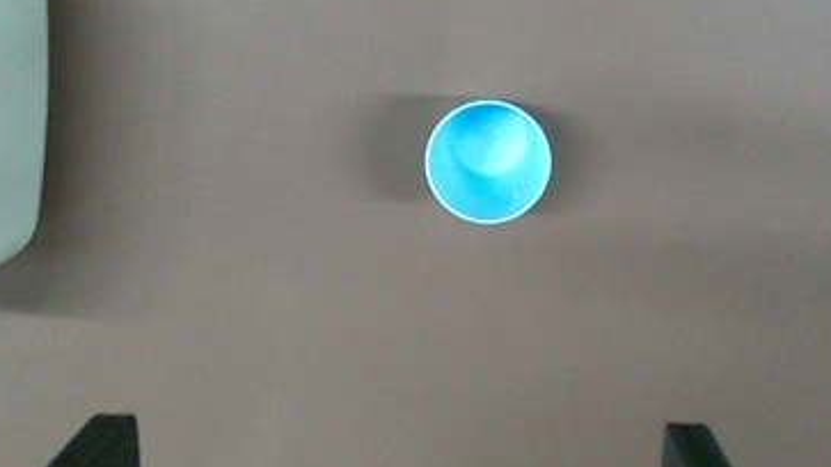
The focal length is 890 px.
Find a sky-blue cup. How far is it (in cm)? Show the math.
Pixel: (488, 154)
Edge pixels: (488, 101), (488, 223)
Apparent size = 223 - 101 = 122 px
Actual size ≈ 8.6 cm
Distance from the camera = focal length * actual size / apparent size = 890 * 8.6 / 122 = 62.7 cm
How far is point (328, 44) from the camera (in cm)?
61.8
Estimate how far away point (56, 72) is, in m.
0.62
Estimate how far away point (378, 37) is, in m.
0.62
